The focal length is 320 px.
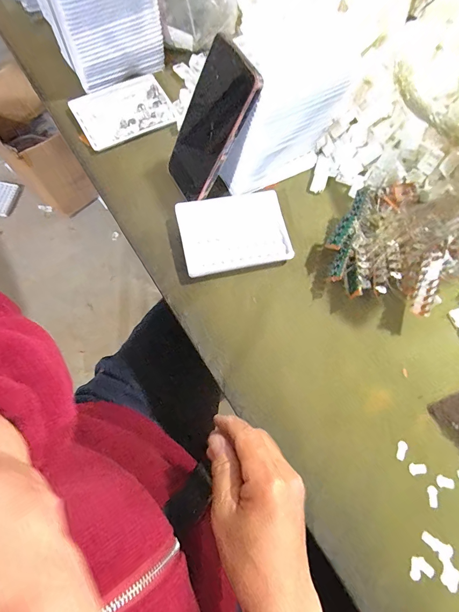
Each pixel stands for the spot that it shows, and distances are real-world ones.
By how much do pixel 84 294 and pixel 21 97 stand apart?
24.51 inches

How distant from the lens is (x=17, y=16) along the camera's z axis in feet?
1.632

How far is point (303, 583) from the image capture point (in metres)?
0.232

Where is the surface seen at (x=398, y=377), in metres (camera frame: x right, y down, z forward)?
(0.191, 0.081, 0.367)

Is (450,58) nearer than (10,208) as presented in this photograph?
Yes

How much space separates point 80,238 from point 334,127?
0.974m

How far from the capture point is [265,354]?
37.1cm

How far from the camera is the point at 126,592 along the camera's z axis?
0.647 feet

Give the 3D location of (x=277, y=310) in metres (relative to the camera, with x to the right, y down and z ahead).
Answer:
(0.057, 0.005, 0.386)

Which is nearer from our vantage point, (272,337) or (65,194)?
(272,337)

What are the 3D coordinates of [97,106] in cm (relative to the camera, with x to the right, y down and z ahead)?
(-18.4, -27.9, 45.3)

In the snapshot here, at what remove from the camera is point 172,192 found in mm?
420

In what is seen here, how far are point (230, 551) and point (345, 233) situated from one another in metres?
0.322

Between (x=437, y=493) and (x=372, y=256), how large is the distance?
0.852ft

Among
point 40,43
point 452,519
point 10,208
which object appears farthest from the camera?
point 10,208

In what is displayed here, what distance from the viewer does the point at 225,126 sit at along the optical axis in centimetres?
37.3

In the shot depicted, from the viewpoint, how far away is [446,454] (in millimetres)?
344

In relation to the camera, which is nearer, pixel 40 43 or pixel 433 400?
pixel 433 400

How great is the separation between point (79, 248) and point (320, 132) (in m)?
0.968

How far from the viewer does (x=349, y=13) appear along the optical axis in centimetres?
39.9

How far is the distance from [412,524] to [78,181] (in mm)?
1167

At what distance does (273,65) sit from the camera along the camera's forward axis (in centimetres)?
44.9

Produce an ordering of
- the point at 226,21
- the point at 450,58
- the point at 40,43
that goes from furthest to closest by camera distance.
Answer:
the point at 40,43
the point at 226,21
the point at 450,58
